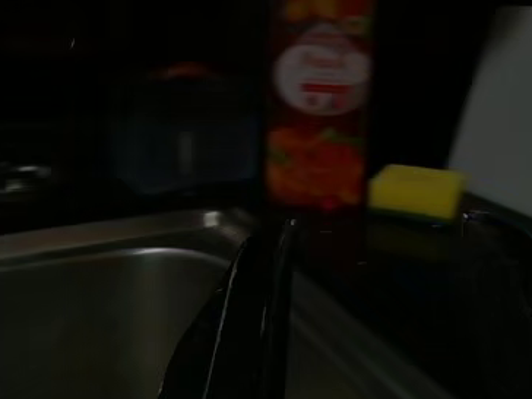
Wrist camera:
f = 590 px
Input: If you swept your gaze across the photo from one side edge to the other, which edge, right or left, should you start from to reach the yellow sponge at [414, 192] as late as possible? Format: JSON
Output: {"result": "left"}
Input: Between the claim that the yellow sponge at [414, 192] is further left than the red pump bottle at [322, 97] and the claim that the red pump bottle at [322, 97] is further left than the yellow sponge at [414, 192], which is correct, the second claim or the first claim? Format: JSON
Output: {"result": "the second claim"}
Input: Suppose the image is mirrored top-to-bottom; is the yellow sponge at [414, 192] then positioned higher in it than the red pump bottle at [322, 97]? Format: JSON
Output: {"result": "yes"}
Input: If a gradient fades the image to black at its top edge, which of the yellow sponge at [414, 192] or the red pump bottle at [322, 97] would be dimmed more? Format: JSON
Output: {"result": "the red pump bottle"}
